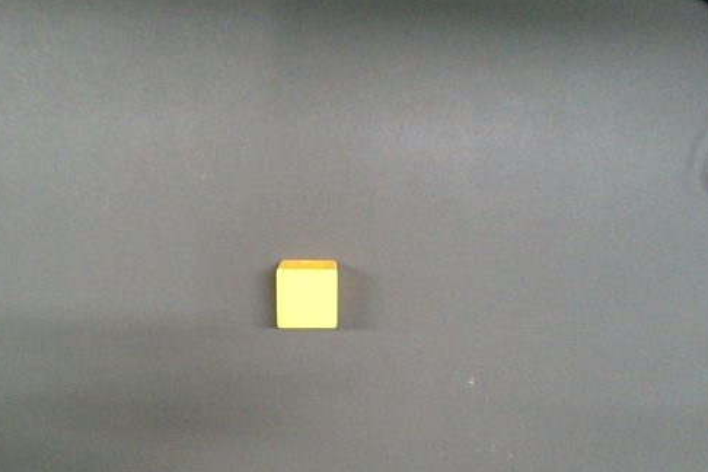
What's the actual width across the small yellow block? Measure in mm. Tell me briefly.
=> 49 mm wide.
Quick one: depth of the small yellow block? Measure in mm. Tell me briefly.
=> About 465 mm from the camera.
